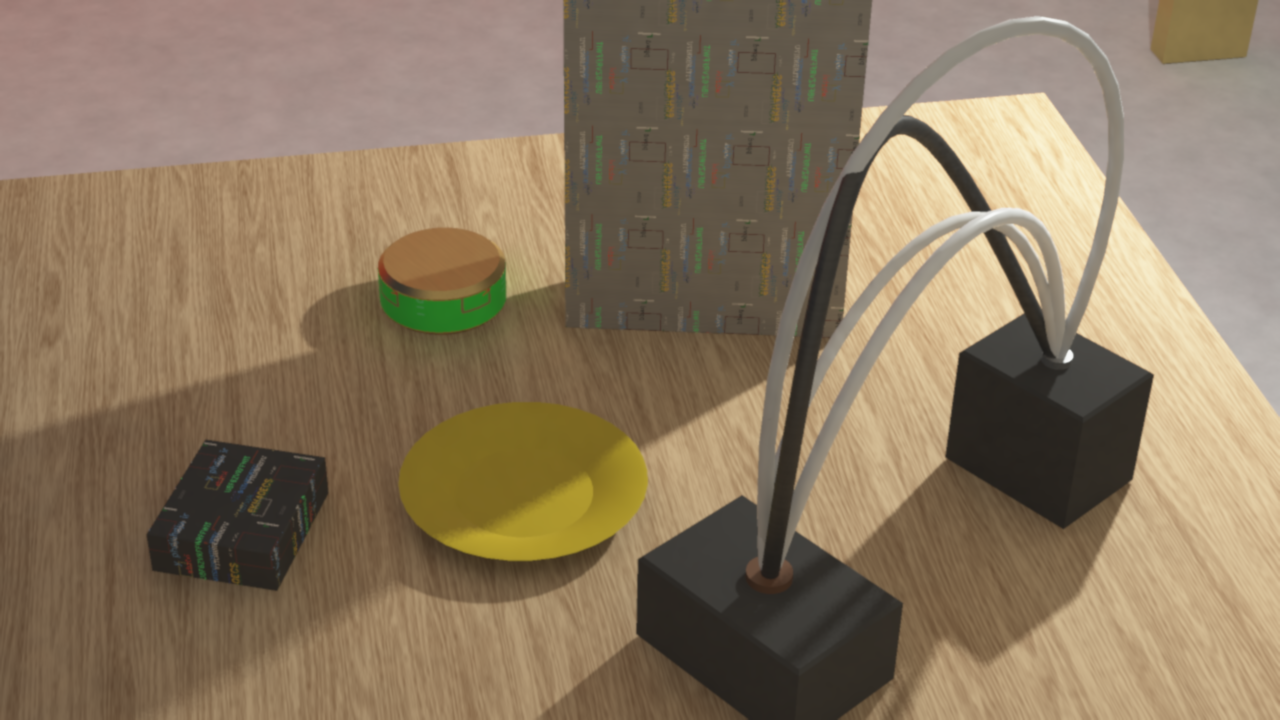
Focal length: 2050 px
distance from camera to the can near (x=442, y=281) ... 133.8 centimeters
lens-to-plate near (x=523, y=481) distance ... 122.3 centimeters
depth reading for the box near (x=238, y=515) ... 115.6 centimeters
Euclidean distance pixel (x=793, y=523) to the can near (x=442, y=281) ... 38.4 centimeters
viewer distance to pixel (x=706, y=17) ... 122.0 centimeters
